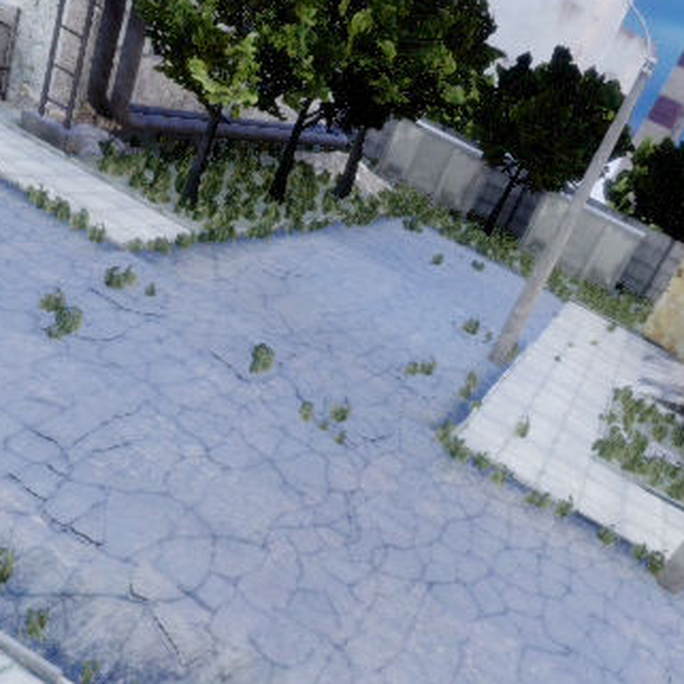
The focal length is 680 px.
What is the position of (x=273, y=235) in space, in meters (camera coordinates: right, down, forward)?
(-2.02, -3.37, 22.37)

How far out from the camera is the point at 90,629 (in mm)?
7872

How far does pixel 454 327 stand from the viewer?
68.9 ft

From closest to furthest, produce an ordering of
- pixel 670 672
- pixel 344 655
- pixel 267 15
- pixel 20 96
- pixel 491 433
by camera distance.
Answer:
1. pixel 344 655
2. pixel 670 672
3. pixel 491 433
4. pixel 267 15
5. pixel 20 96

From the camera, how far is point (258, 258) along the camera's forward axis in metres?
20.0

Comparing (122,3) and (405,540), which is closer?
(405,540)

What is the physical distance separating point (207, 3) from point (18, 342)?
1092cm

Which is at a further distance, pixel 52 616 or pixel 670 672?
pixel 670 672

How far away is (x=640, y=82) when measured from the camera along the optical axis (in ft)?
53.5

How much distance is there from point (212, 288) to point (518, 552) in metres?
9.58

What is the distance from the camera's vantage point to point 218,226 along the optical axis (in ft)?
67.3

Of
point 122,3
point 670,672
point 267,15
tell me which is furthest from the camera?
point 122,3

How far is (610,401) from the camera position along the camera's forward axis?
19898 mm

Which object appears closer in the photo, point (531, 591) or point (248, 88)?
point (531, 591)

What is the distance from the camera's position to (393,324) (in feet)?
63.3

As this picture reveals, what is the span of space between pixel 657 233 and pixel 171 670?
35.2 metres

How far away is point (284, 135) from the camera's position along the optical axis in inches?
1251

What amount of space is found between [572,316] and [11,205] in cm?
2037

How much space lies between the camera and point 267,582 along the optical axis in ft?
30.4

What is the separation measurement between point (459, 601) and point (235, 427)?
191 inches

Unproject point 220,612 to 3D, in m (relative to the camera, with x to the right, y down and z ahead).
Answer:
(-1.45, 3.36, 8.61)

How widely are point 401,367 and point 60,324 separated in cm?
759

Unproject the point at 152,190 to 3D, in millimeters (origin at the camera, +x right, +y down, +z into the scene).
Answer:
(-5289, -4321, 20704)
